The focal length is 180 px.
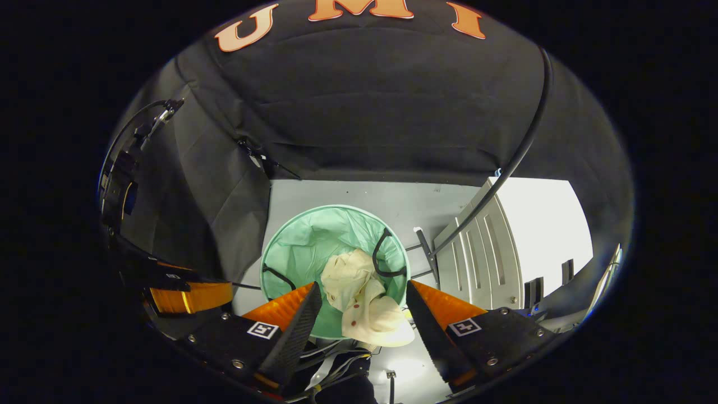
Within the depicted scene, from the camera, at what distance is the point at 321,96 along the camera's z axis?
0.615 metres

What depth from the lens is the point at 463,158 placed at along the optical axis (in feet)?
2.964

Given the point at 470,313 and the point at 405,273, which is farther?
the point at 405,273

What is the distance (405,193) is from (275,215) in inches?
35.74

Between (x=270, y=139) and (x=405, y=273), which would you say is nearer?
(x=405, y=273)

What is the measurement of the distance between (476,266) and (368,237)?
0.400 meters

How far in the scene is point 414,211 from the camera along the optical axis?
1.130 metres

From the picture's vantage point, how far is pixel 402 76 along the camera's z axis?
50.5 cm

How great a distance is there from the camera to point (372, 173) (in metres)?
1.118

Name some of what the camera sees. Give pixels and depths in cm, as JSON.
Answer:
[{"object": "hamper", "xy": [305, 241], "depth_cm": 57.3}]

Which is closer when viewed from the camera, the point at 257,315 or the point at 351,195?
the point at 257,315

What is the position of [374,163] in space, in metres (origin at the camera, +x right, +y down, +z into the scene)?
(0.087, -0.284, 1.031)

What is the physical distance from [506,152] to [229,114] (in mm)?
1617

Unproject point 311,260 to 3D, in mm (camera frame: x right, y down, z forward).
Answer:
(-192, 248, 664)

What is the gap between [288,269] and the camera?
0.508 meters

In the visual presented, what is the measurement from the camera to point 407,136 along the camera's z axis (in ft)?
2.660

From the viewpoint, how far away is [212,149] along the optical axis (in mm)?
663

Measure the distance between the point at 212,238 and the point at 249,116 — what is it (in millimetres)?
753
